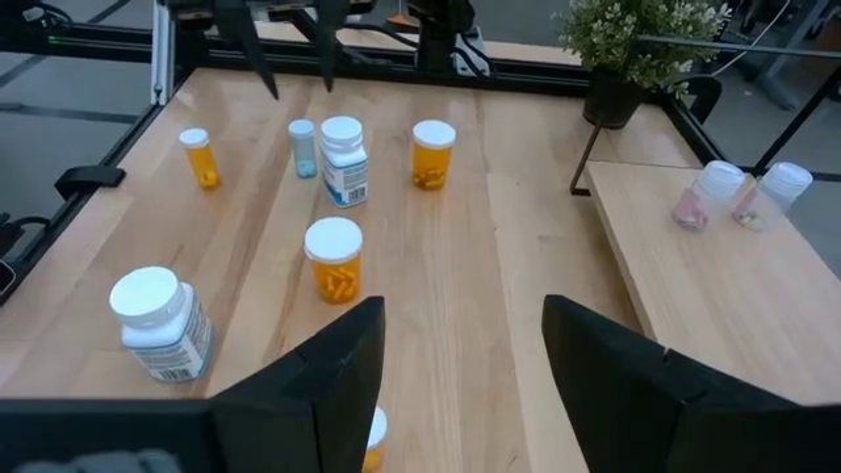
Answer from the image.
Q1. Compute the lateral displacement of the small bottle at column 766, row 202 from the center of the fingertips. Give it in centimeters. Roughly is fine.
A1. 31 cm to the right.

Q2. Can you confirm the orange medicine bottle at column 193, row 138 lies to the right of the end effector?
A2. No.

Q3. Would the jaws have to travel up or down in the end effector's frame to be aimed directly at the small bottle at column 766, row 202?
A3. Down.

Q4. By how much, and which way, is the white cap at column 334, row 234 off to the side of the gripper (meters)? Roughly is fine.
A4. 0.08 m to the left.

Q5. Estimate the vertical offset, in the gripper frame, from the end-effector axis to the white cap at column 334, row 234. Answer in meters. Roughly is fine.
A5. 0.06 m down.

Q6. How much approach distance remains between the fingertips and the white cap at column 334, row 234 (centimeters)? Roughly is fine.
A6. 22 cm.

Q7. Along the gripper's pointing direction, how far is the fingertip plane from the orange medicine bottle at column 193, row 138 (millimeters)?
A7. 327 mm.

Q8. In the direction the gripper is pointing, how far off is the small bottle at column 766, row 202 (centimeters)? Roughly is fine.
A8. 29 cm.

